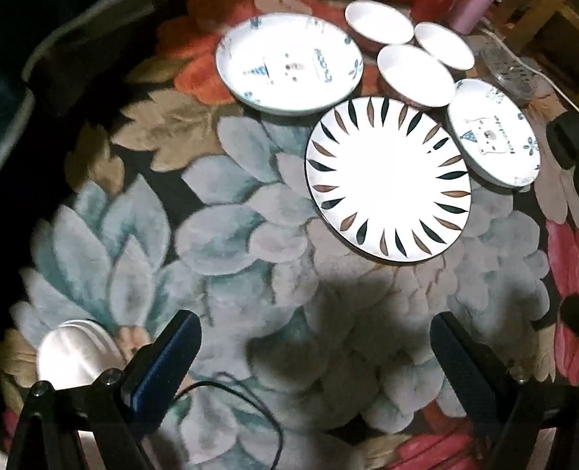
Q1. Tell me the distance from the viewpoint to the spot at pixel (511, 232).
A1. Approximately 33 cm

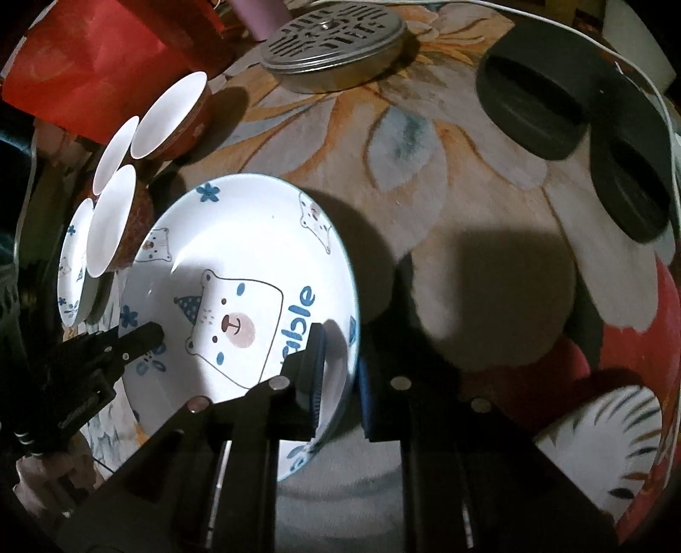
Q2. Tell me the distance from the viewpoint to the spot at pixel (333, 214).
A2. Approximately 17 cm

